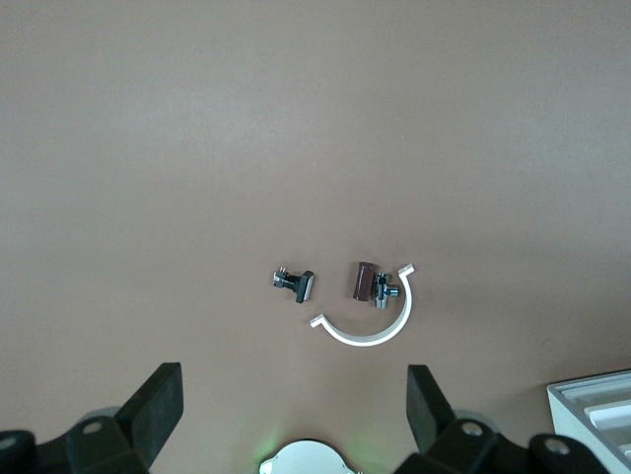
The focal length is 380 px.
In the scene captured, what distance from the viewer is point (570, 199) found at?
1.997ft

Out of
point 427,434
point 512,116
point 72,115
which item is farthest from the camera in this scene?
point 72,115

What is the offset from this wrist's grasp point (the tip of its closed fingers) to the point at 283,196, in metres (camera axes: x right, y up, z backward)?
(-0.048, 0.138, -0.476)

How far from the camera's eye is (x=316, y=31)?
0.591 metres

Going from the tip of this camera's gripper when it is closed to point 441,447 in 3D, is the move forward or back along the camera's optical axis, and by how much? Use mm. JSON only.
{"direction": "back", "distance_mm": 67}

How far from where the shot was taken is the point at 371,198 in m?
0.631

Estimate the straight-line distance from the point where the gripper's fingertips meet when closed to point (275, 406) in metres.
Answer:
0.604

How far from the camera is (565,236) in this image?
0.619m

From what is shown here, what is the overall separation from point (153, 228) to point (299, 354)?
341 mm

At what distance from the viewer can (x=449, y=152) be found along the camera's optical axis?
1.998 ft

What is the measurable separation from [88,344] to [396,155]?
0.660m

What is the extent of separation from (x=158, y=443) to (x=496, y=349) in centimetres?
65.7

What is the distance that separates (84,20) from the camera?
612 mm

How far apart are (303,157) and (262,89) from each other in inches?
4.94

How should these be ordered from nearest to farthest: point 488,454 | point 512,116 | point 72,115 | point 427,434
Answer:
point 488,454
point 427,434
point 512,116
point 72,115

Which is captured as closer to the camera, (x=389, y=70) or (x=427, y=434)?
(x=427, y=434)

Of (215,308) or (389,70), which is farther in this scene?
(215,308)

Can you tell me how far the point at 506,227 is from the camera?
0.624 metres

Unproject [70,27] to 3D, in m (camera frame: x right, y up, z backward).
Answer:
(-0.402, 0.347, -0.615)

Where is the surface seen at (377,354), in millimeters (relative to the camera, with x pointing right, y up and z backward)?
(104, -200, -678)

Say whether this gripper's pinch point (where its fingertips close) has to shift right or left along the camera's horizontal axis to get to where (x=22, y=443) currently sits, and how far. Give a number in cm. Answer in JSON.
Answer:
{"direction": "left", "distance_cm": 6.5}

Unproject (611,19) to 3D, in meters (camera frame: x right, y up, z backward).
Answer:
(0.431, 0.326, -0.560)

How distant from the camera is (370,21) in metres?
0.583

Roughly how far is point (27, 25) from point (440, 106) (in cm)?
68.0

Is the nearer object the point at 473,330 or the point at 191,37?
the point at 191,37

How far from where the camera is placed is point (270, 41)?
0.598m

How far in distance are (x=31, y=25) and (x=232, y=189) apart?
1.367 feet
